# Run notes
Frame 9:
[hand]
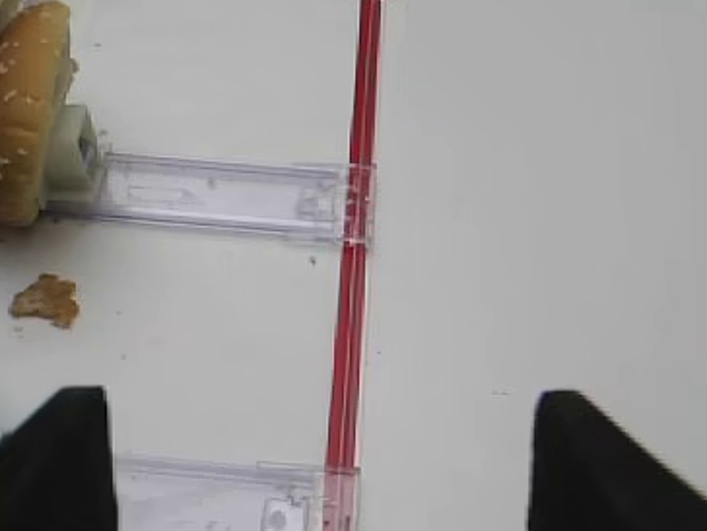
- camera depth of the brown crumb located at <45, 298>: 37.0 centimetres
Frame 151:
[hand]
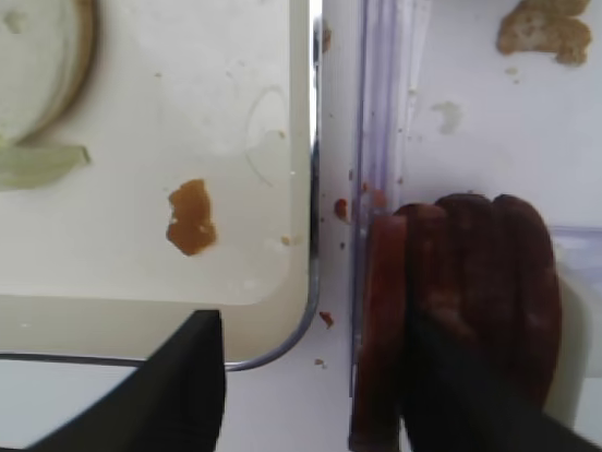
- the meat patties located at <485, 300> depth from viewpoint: 12.2 centimetres
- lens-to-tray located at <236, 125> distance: 16.8 centimetres
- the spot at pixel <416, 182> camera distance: 17.0 centimetres
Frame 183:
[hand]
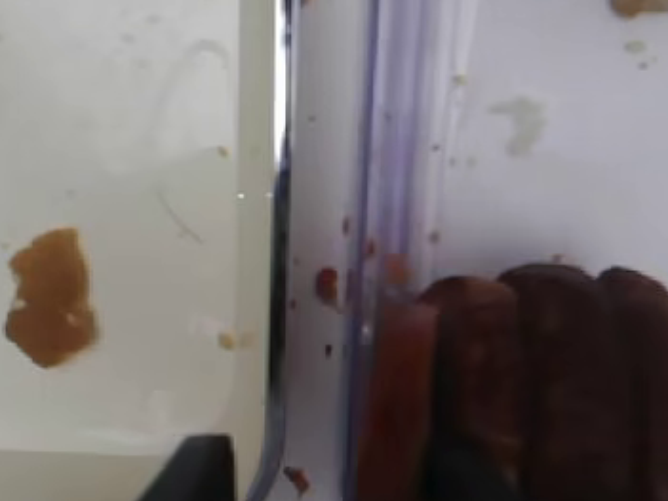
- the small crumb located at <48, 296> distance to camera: 16.9 centimetres
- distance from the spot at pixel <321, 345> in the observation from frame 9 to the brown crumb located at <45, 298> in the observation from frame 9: 11.0 centimetres
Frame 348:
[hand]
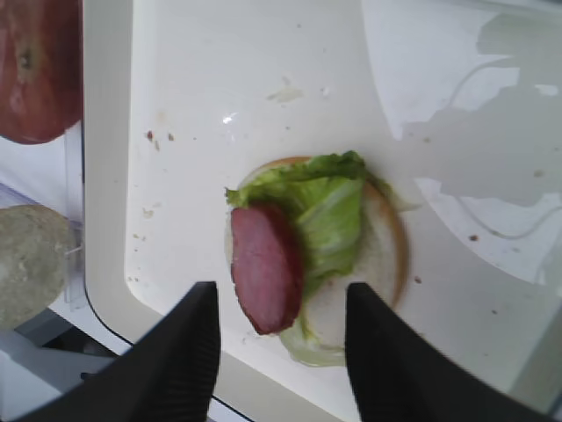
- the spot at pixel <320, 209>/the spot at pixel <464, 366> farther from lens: The spot at pixel <464, 366>
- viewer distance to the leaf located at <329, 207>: 16.5 centimetres
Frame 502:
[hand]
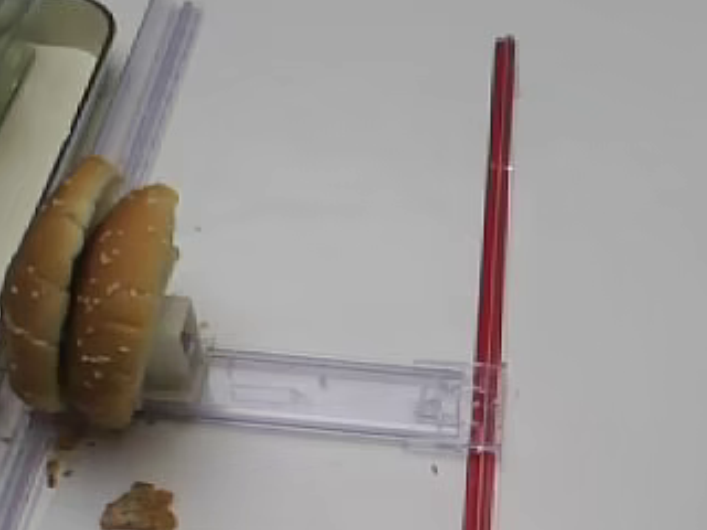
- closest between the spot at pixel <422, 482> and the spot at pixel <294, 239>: The spot at pixel <422, 482>
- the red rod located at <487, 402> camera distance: 41.2 centimetres
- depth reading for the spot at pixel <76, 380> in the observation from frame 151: 20.8 centimetres
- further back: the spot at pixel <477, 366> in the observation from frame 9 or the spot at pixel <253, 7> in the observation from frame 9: The spot at pixel <253, 7> in the observation from frame 9
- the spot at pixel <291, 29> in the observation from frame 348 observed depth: 18.5 centimetres
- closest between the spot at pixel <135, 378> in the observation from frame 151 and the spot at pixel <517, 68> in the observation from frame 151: The spot at pixel <135, 378> in the observation from frame 151
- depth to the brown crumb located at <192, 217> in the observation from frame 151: 17.9 centimetres
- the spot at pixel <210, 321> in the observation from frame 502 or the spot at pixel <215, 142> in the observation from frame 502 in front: The spot at pixel <210, 321> in the observation from frame 502
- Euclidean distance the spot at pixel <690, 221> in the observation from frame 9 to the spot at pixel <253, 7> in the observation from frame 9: 22.7 centimetres
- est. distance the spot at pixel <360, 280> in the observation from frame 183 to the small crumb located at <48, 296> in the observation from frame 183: 5.7 centimetres
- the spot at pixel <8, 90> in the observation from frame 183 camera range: 15.9 centimetres
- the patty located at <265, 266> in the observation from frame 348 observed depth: 18.1 centimetres
